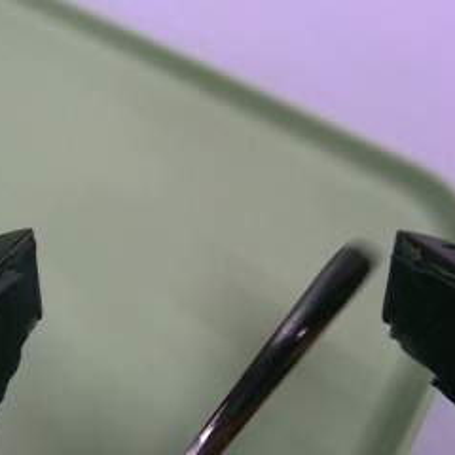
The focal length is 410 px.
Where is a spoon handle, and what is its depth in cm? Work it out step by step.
Pixel: (287, 349)
Endpoints: (268, 344), (294, 365)
Apparent size = sqrt((294 - 268)**2 + (365 - 344)**2) = 33 px
Actual size ~ 1.1 cm
Distance = focal length * actual size / apparent size = 410 * 1.1 / 33 = 13.7 cm
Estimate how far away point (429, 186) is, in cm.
15.4
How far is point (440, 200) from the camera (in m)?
0.153
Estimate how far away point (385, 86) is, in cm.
18.8
